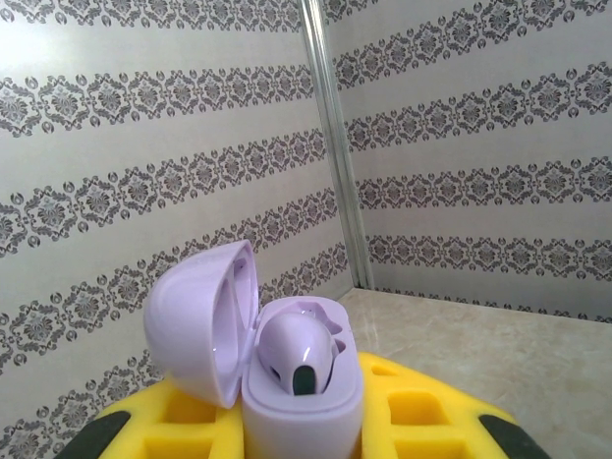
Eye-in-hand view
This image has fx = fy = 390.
(1) Need the camera-distance difference: point <135, 47> minus point <290, 324>. Measure in cm.
Solution: 50.6 cm.
(2) Need the camera-distance difference: point <322, 292> minus point <572, 141>. Measure in cm.
Solution: 28.0 cm.
(3) Need the camera-distance difference: point <247, 66> minus point <545, 95>. Measure in cm.
Solution: 12.3 cm.
(4) Find the depth of point <581, 426>. Measure in cm.
Solution: 41.7 cm.
(5) Based on this photo, what's the distance between point <545, 95> and point <247, 66>? Measure in cm.
Solution: 50.6 cm.
(6) How far is point <290, 324> from point <581, 426>? Measure in cm.
Solution: 50.3 cm.
(7) How far do you reckon point <322, 292> is from point <135, 47>? Measure in cm.
Solution: 59.0 cm.
